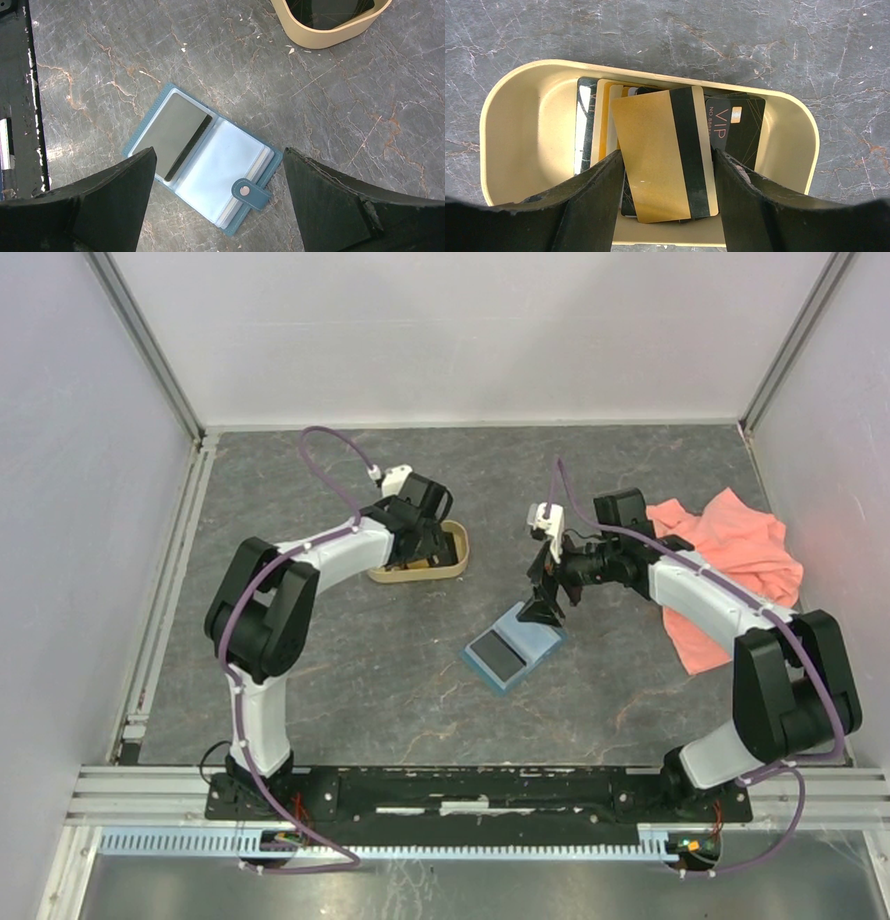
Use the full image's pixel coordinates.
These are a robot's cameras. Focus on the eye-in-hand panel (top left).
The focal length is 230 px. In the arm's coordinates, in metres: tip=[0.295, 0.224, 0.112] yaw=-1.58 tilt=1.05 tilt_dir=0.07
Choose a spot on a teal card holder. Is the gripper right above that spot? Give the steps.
Teal card holder: at (210, 162)
Going straight down, the gripper lands at: (230, 156)
Error right in the image ≈ -0.023 m
Error up in the image ≈ -0.006 m
Image right, in the arm's axes = (cos(yaw), sin(yaw)) = (cos(-1.58), sin(-1.58)) = (-0.009, -1.000)
Image up, in the arm's axes = (-sin(yaw), cos(yaw)) = (1.000, -0.009)
Move = error right × image right + error up × image up = -0.023 × (-0.009, -1.000) + (-0.006) × (1.000, -0.009) = (-0.006, 0.023) m
Goal = tip + move = (0.295, 0.224) + (-0.006, 0.023) = (0.289, 0.247) m
Length of the move = √((-0.006)² + 0.023²) = 0.024 m
Lined up (within 0.02 m)? 0.024 ≥ 0.02, so no
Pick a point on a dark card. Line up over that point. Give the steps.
Dark card: at (176, 134)
Going straight down, the gripper lands at: (230, 156)
Error right in the image ≈ -0.061 m
Error up in the image ≈ 0.025 m
Image right, in the arm's axes = (cos(yaw), sin(yaw)) = (cos(-1.58), sin(-1.58)) = (-0.009, -1.000)
Image up, in the arm's axes = (-sin(yaw), cos(yaw)) = (1.000, -0.009)
Move = error right × image right + error up × image up = -0.061 × (-0.009, -1.000) + 0.025 × (1.000, -0.009) = (0.026, 0.061) m
Goal = tip + move = (0.295, 0.224) + (0.026, 0.061) = (0.321, 0.285) m
Length of the move = √(0.026² + 0.061²) = 0.066 m
Lined up already (within 0.02 m)? 0.066 ≥ 0.02, so no
